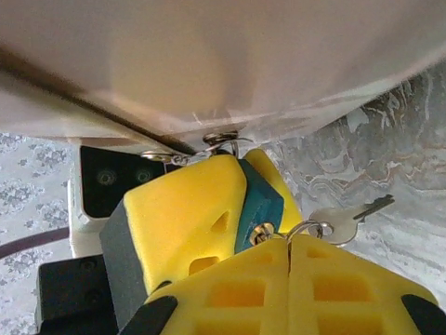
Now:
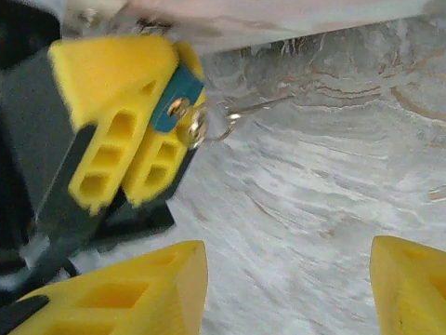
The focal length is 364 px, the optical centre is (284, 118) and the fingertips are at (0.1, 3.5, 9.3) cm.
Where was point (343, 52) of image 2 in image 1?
out of view
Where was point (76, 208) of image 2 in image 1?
out of view
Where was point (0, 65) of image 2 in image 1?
[106, 210]
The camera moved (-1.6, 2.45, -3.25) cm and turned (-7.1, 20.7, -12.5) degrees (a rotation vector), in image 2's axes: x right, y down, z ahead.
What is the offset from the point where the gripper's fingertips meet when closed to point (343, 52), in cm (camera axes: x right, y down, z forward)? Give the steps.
In image 1: out of view, so can't triangulate
Depth ~ 18.6 cm
Right of the camera = (x - centre x) * depth / focal length = (343 - 284) * 18.6 / 364 = 3.0 cm
Down from the camera = (y - centre y) * depth / focal length = (52 - 118) * 18.6 / 364 = -3.4 cm
Offset = (right, down, depth) - fingertips = (3.0, -3.4, 18.6) - (0.1, 3.5, 9.3) = (2.9, -6.9, 9.3) cm
Between the fingers? no
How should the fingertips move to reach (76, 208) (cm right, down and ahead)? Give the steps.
In image 1: out of view, so can't triangulate
Depth ~ 12.5 cm
Right of the camera = (x - centre x) * depth / focal length = (76 - 284) * 12.5 / 364 = -7.1 cm
Down from the camera = (y - centre y) * depth / focal length = (208 - 118) * 12.5 / 364 = 3.1 cm
Offset = (right, down, depth) - fingertips = (-7.1, 3.1, 12.5) - (0.1, 3.5, 9.3) = (-7.2, -0.4, 3.2) cm
Between the fingers? no
